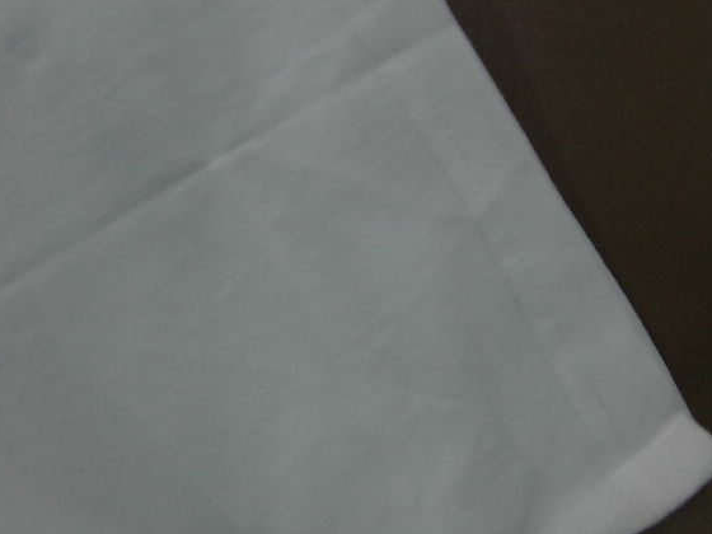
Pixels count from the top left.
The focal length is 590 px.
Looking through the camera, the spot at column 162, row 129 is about 0.13 meters away.
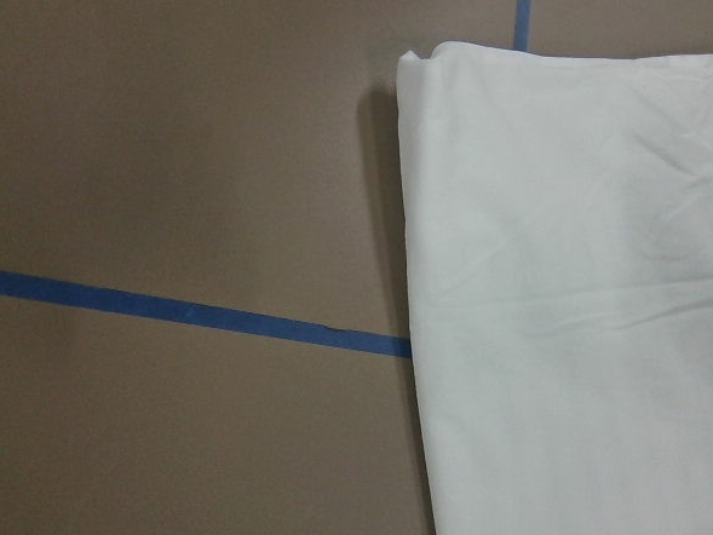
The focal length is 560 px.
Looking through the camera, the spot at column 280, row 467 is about 0.26 meters away.
